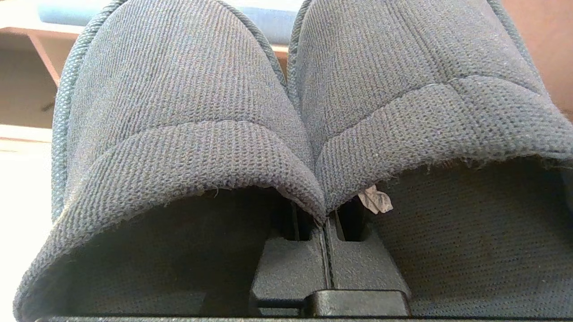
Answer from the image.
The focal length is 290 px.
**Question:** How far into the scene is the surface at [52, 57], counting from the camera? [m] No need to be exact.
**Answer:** 0.67 meters

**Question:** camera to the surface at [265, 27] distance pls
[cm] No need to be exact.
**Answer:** 63 centimeters

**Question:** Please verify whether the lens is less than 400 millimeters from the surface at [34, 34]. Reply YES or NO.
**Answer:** NO

